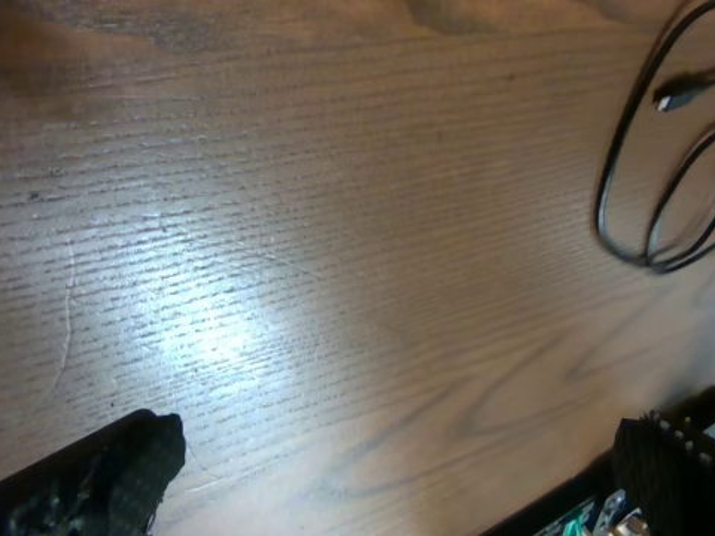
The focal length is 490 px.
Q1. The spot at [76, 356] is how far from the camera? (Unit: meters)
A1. About 0.165 m from the camera.

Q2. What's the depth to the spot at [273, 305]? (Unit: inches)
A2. That's 7.5 in.

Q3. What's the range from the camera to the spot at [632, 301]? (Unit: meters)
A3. That's 0.322 m.

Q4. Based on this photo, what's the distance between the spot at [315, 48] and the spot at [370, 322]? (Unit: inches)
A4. Approximately 4.5 in.

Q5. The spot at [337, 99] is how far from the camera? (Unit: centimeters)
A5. Somewhere near 16.2 cm.

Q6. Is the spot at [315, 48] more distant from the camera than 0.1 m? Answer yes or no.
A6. yes

